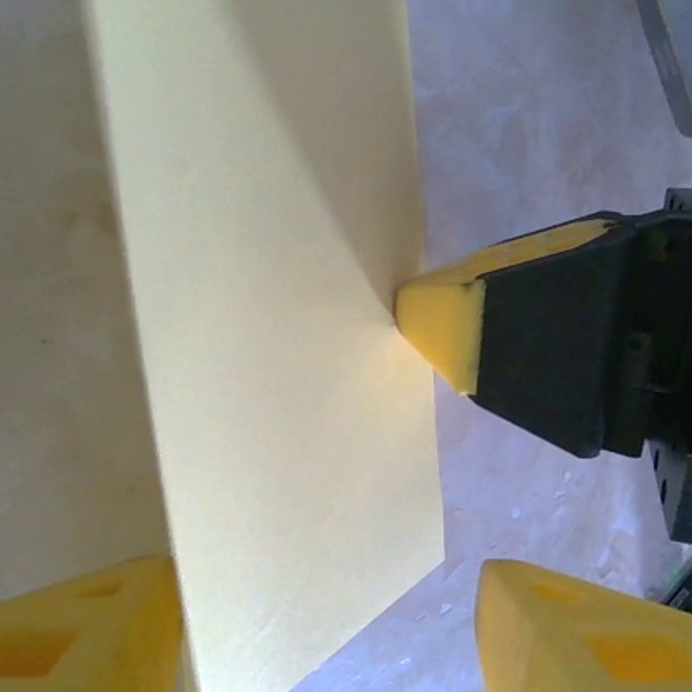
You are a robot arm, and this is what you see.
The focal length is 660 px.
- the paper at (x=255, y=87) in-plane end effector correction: left by 18 mm, up by 60 mm
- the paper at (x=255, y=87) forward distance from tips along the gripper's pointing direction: 99 mm
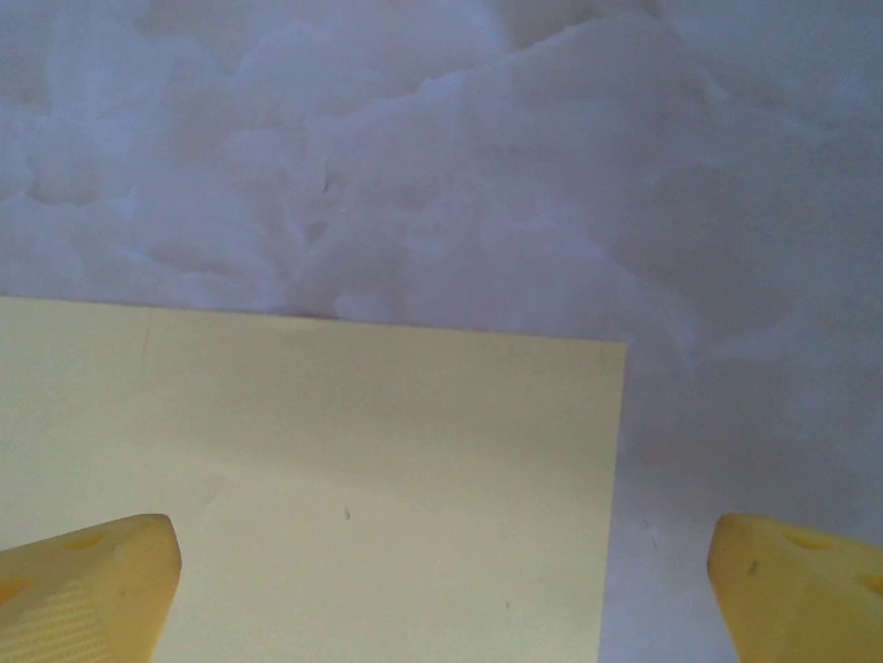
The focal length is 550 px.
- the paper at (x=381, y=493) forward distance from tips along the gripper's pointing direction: 29 mm
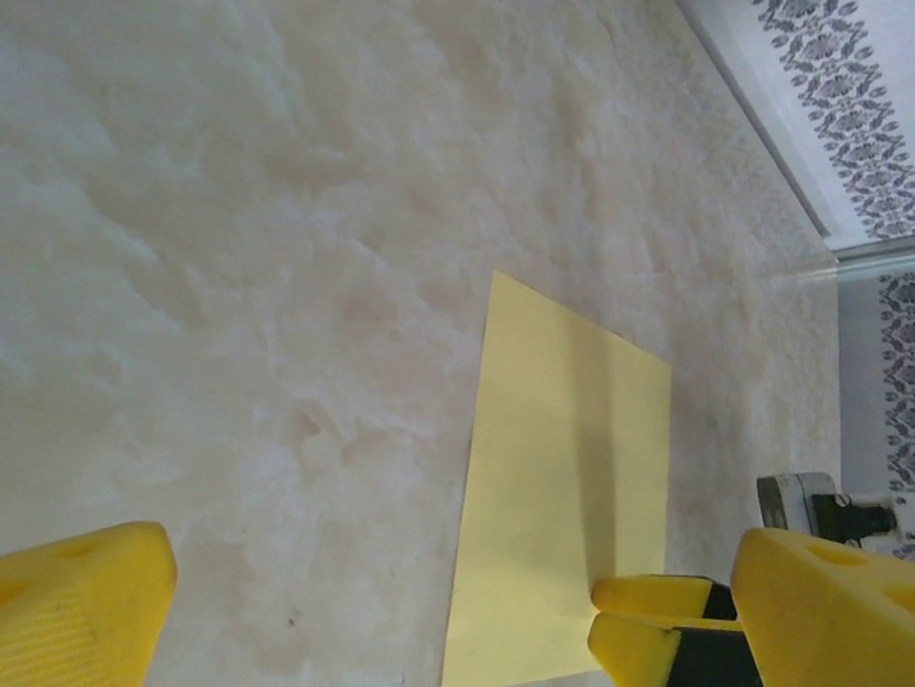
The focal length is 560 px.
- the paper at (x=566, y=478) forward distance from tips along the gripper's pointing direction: 178 mm
